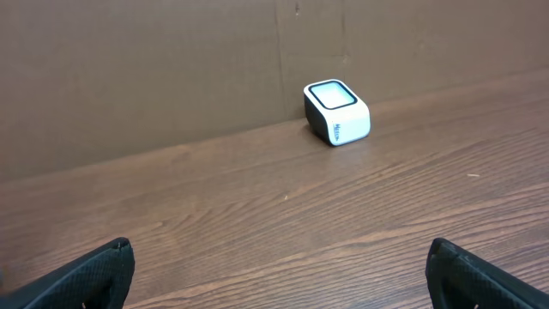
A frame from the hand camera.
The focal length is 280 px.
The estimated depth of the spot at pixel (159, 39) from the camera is 53.1 cm.
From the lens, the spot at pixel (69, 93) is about 54.2 cm away.
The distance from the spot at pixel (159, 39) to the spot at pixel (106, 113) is 19.1 cm.
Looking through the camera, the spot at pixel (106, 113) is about 57.2 cm away.
